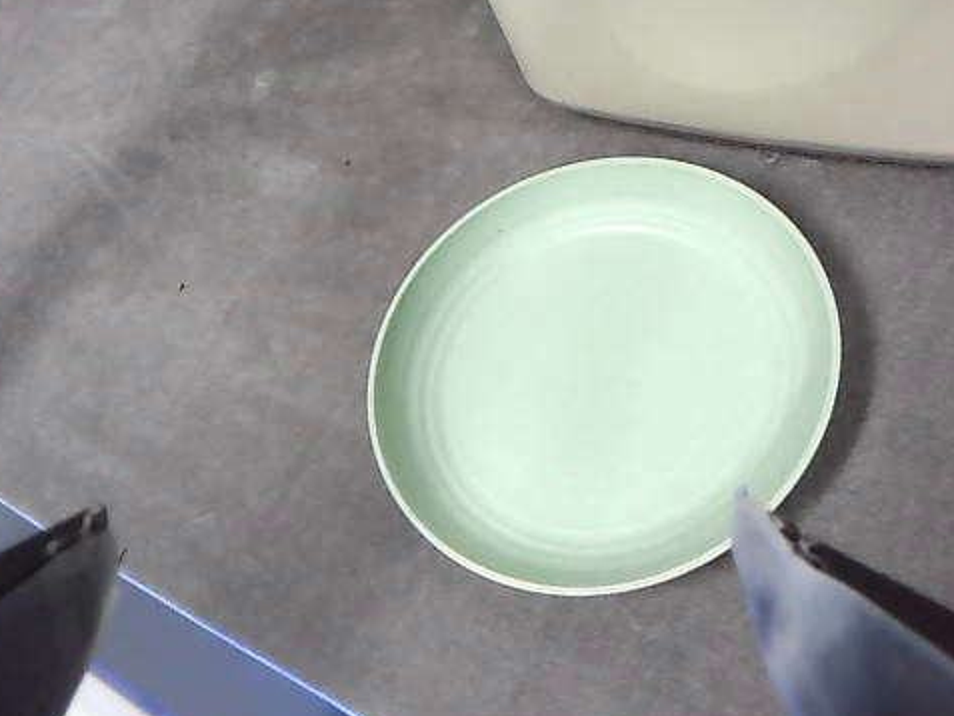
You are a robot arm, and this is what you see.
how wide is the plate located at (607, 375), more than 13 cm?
Yes
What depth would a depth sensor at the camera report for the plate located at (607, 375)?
38.7 cm
